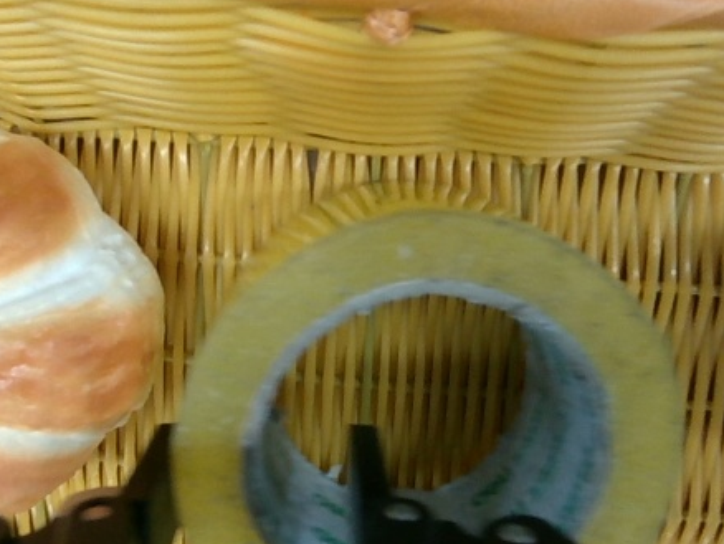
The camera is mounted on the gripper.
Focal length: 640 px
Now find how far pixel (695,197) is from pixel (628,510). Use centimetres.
About 8.7 centimetres.

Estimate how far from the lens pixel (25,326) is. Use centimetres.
Around 13.0 centimetres.

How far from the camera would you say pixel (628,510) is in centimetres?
Roughly 14.7 centimetres.

